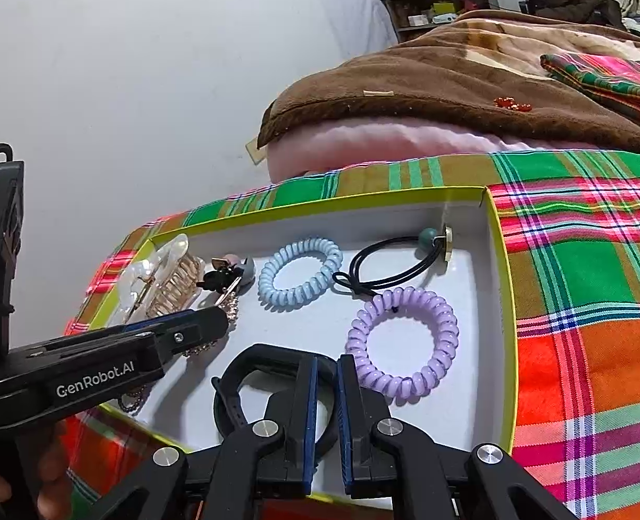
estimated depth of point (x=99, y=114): 68.6cm.
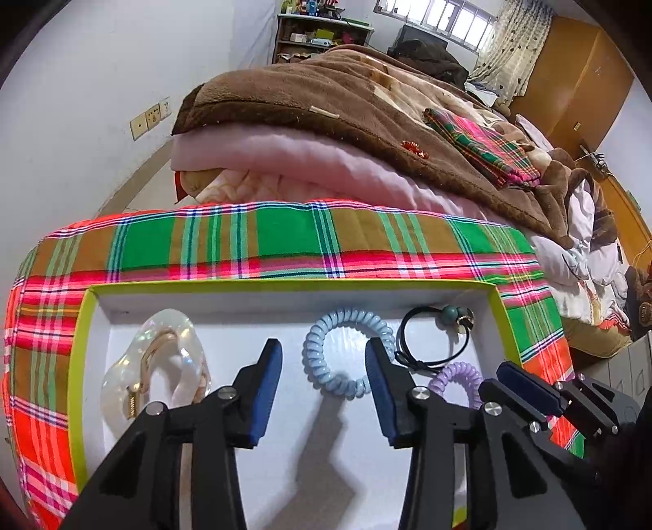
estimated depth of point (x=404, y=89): 55.0cm.
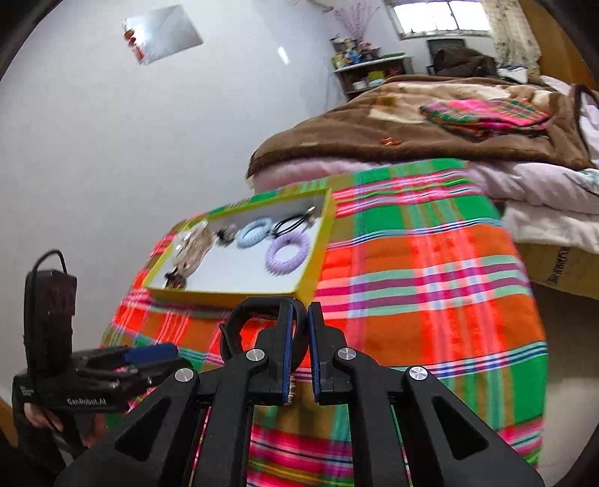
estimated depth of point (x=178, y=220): 100.2cm.
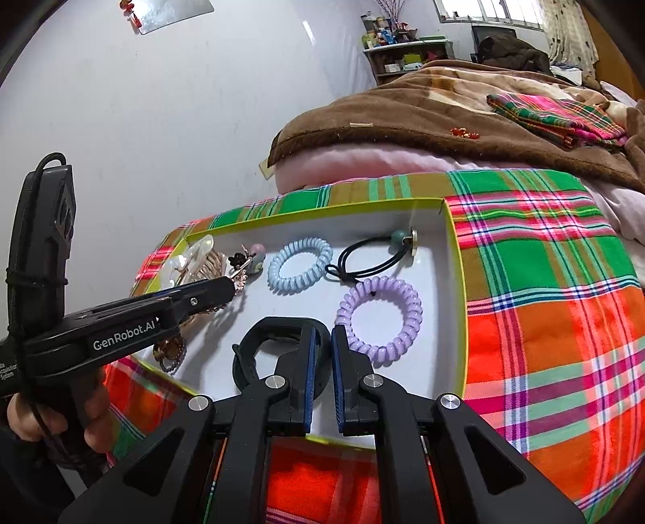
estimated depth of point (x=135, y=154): 62.9cm.
